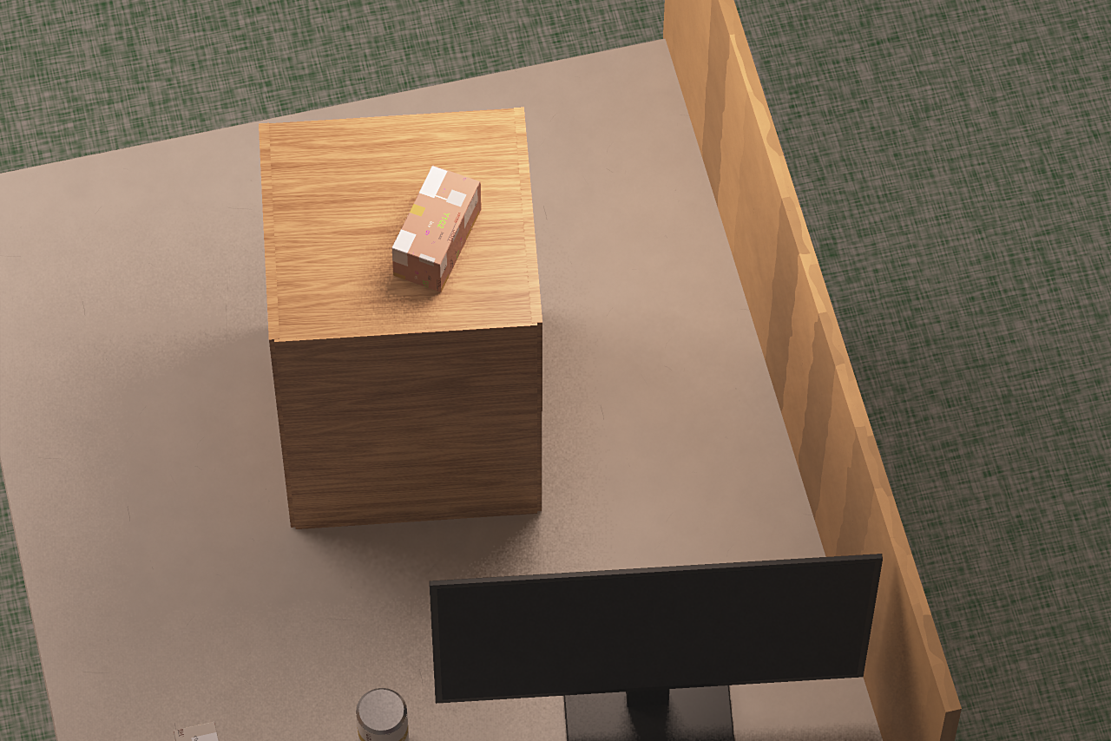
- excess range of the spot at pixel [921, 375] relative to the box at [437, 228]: 1.57 m
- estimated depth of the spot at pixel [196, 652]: 5.43 m
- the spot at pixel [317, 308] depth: 5.09 m
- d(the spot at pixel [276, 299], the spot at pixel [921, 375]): 1.81 m
